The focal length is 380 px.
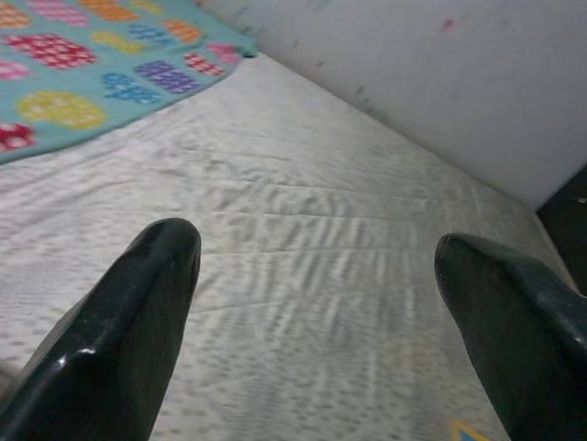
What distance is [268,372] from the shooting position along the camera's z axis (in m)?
0.470

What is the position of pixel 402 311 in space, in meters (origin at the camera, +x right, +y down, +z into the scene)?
(0.189, 0.168, 0.675)

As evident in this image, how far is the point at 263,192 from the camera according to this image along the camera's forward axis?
0.756 meters

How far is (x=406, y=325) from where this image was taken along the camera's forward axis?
0.653m

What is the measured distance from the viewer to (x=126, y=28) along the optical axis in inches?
40.77

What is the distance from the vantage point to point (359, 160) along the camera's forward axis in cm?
109.2

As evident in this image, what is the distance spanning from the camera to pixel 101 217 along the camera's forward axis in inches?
21.17

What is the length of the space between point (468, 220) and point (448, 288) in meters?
1.134

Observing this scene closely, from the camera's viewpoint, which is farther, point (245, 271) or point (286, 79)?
point (286, 79)

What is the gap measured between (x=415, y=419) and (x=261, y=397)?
9.00 inches

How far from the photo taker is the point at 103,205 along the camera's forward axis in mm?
555

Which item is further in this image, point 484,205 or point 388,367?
point 484,205

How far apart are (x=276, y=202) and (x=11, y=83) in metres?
0.525

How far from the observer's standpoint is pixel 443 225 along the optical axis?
1021 millimetres

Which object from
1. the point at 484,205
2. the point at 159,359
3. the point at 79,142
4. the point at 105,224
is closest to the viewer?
the point at 159,359

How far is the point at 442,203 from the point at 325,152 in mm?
404

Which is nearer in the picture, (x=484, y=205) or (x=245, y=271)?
(x=245, y=271)

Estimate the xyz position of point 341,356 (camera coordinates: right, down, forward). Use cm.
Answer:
(6.3, 20.0, 53.9)

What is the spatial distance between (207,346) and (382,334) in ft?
0.962

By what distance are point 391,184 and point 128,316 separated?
1.056 m

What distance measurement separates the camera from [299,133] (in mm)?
1045

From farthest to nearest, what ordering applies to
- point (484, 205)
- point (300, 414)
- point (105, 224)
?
point (484, 205), point (105, 224), point (300, 414)

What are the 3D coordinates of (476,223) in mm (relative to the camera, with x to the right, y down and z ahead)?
(546, 14, 1137)
